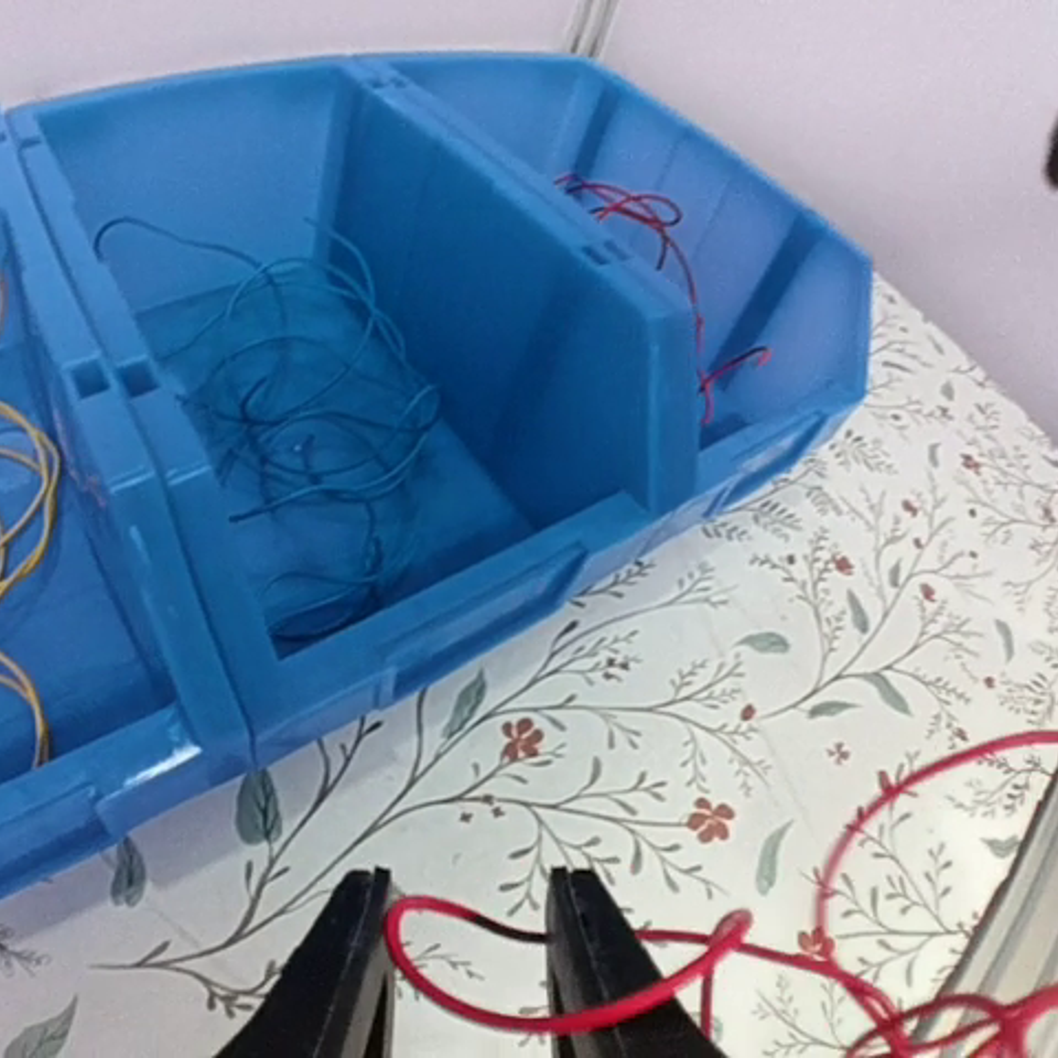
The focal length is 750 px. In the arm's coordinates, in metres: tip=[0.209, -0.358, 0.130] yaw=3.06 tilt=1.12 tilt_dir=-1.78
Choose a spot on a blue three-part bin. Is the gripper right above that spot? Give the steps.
Blue three-part bin: pixel (400, 175)
Where the gripper would land: (364, 958)
Error right in the picture ~ -0.019 m, after correcting for the viewing angle (in raw pixels, the point is right of the landing spot)
Error up in the picture ~ 0.262 m
Picture right, in the arm's axes = (cos(yaw), sin(yaw)) = (cos(3.06), sin(3.06)) = (-0.997, 0.082)
Picture up, in the arm's axes = (-sin(yaw), cos(yaw)) = (-0.082, -0.997)
Move = error right * picture right + error up * picture up = -0.019 * (-0.997, 0.082) + 0.262 * (-0.082, -0.997) = (-0.003, -0.263) m
Target = tip + move = (0.209, -0.358) + (-0.003, -0.263) = (0.206, -0.621) m
Distance to move = sqrt((-0.003)**2 + (-0.263)**2) = 0.263 m
Lined up (within 0.02 m)? 0.263 >= 0.02, so no
